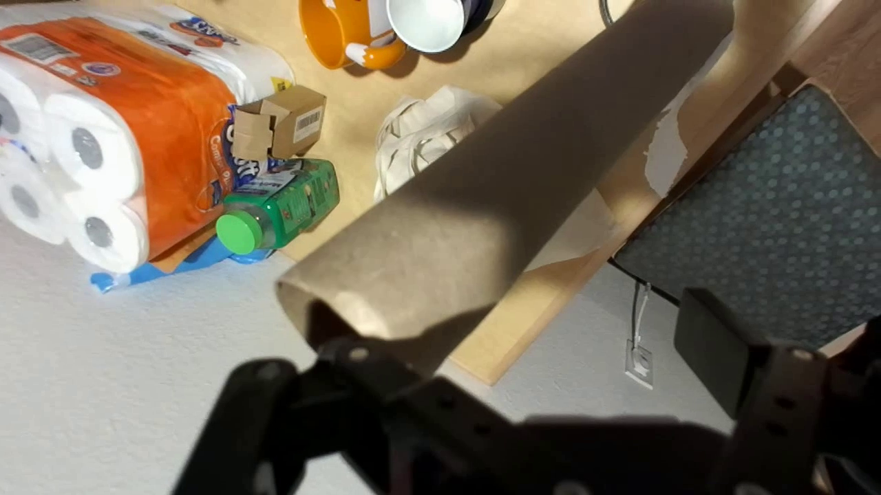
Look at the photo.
I'm curious how wide the green bottle @ (283, 203) is. In millimeters, please. Reply in plain English. -> It measures about 101 millimeters.
The small cardboard box @ (279, 121) — how wide is it in reality in millimeters? Reply in plain English. -> I'd estimate 95 millimeters.
Depth estimate for the paper-roll pack @ (124, 78), please. In millimeters, please. Reply in plain English. -> The paper-roll pack @ (124, 78) sits about 543 millimeters away.
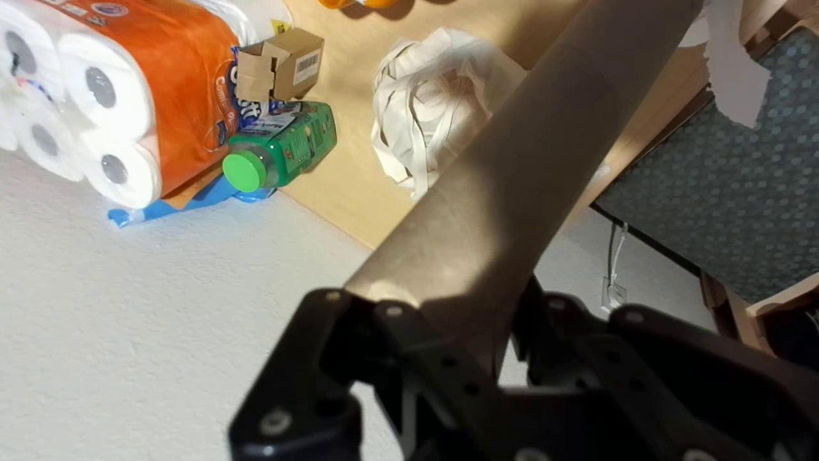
Depth estimate for the green bottle @ (283, 145), please. In millimeters, please. Reply in plain English. -> The green bottle @ (283, 145) sits about 657 millimeters away.
